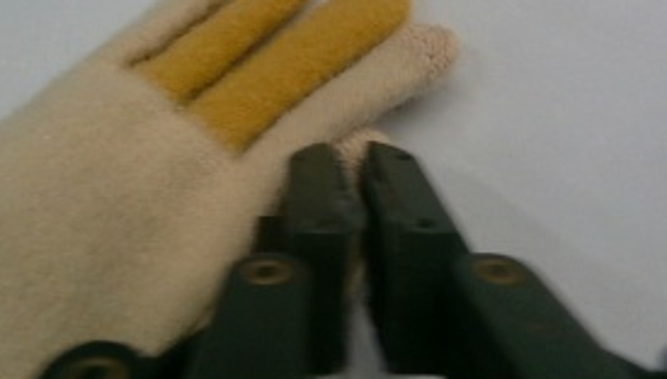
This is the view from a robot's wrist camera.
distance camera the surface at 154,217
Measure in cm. 9.7 cm
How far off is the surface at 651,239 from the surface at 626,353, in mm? 25 mm
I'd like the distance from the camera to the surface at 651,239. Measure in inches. 4.5 in
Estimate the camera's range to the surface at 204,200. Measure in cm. 9.9 cm
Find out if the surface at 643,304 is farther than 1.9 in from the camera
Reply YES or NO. YES
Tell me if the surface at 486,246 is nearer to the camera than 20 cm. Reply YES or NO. YES
